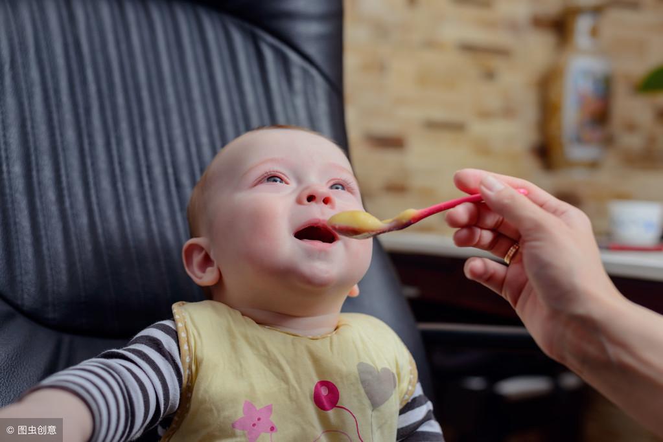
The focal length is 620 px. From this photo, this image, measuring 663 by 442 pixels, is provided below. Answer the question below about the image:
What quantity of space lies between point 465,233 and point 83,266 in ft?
1.68

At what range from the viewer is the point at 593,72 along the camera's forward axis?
165cm

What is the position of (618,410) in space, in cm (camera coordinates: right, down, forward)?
(80, 53, 174)

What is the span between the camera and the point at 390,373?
0.75 m

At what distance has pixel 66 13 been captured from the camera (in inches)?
37.5

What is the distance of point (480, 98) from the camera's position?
176 cm

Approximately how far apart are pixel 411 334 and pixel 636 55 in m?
1.44

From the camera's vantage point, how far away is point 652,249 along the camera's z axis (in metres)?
1.13

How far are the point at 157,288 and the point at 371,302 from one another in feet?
1.03

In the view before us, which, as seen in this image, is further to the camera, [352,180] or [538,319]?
[352,180]

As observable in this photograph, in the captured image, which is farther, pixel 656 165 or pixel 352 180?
pixel 656 165

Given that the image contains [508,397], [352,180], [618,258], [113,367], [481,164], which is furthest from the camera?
[481,164]

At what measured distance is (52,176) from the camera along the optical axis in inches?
34.4

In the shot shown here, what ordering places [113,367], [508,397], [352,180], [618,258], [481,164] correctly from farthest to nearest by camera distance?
[481,164]
[508,397]
[618,258]
[352,180]
[113,367]

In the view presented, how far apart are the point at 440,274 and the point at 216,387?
0.78 m

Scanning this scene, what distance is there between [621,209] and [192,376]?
0.99m

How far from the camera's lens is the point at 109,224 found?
888mm

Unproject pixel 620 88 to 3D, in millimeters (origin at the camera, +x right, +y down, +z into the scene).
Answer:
(878, -402, 1884)

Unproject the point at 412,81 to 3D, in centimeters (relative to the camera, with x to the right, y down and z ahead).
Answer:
(22, -38, 167)

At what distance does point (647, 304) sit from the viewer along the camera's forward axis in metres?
0.94

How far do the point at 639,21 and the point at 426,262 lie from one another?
45.4 inches

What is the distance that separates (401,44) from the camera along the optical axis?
1.64 metres

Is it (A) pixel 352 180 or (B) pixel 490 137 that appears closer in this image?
(A) pixel 352 180
